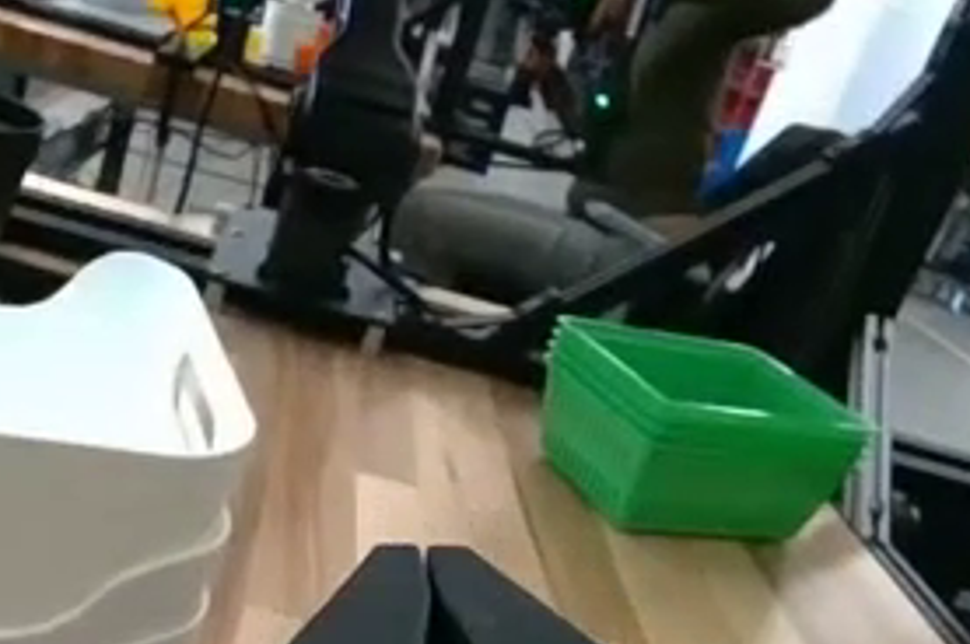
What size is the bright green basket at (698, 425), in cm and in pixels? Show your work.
Physical span ~ 17.1 cm
Opposite edges: (542, 411), (853, 467)
Span in pixels = sqrt((853 - 542)**2 + (467 - 411)**2) = 316 px
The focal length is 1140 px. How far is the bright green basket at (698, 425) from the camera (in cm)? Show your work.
Distance = focal length * physical span / span in pixels = 1140 * 17.1 / 316 = 61.7 cm
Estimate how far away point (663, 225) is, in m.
2.093
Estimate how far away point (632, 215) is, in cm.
207.9
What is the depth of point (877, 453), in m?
0.712
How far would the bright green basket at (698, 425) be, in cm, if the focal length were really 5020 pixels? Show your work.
Distance = focal length * physical span / span in pixels = 5020 * 17.1 / 316 = 271.7 cm
